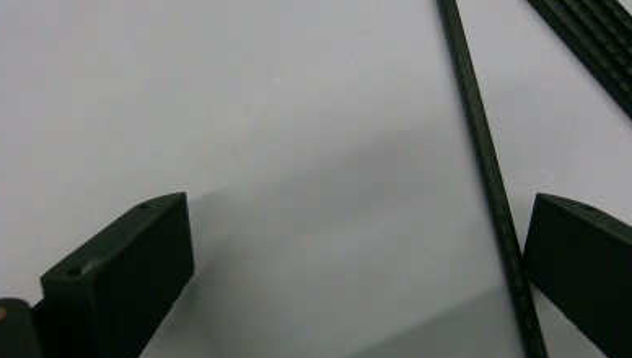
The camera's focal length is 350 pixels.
[request] Give the depth of point 290,140 relative to the camera. Answer in a sentence.
[reply] I'd estimate 11.5 centimetres.
[request] Please determine how far apart point 474,91 and the strip at 608,52 are. Tell me briefly.
[reply] Close to 4.6 centimetres.
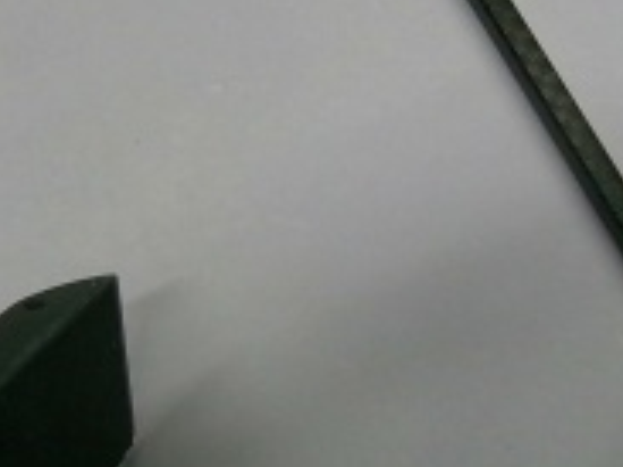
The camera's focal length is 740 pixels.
[request] Give the depth of point 188,383 relative to the camera. Answer in a sentence.
[reply] I'd estimate 10.8 centimetres.
[request] Please determine how far apart point 188,383 and the rod at 617,209 are. Tell me briefly.
[reply] Close to 7.0 centimetres.
